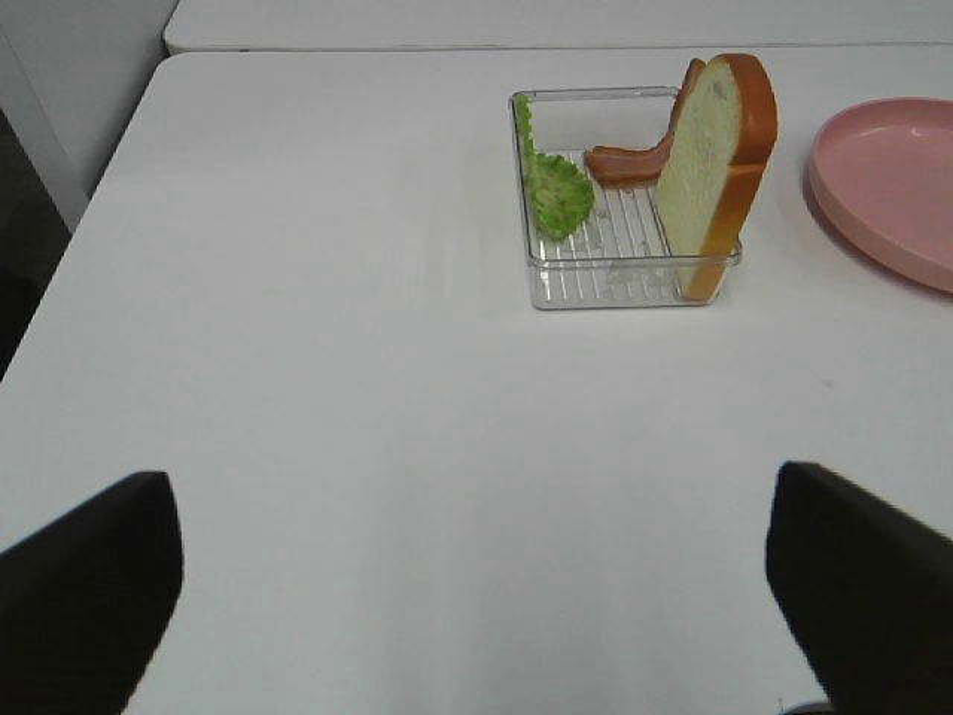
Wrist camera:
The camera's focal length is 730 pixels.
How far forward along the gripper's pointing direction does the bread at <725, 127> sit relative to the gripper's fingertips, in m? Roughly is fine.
Approx. 0.33 metres
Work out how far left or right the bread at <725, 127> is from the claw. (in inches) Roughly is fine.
Right 6 inches
